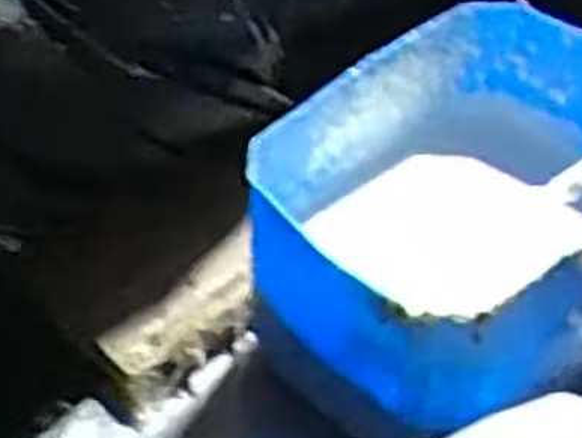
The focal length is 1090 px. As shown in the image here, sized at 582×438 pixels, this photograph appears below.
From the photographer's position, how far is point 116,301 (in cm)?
53.6

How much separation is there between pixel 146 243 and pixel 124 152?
2.24 inches

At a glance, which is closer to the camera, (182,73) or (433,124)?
(182,73)

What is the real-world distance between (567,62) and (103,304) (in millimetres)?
254

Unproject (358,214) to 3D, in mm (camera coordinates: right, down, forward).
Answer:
(33, -2, 540)

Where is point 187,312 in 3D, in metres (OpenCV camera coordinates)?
(-0.051, 0.046, 0.533)

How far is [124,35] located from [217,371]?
178 mm

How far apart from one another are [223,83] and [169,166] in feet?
0.158

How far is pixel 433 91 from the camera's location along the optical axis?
56.6 centimetres

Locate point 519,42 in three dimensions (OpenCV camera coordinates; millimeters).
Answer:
(114, -88, 549)

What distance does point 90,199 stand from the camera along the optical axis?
1.637 feet

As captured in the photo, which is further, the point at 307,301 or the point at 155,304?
the point at 155,304

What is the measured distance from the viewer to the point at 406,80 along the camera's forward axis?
1.831 ft

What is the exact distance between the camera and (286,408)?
0.525 m

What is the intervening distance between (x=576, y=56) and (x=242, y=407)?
0.760 feet

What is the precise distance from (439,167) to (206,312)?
0.140m

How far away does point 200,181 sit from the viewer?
54.5cm

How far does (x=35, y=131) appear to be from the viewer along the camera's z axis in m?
0.463

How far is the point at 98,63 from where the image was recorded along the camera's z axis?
1.498 feet

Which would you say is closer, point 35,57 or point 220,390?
point 35,57

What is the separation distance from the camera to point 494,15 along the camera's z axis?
1.760 feet
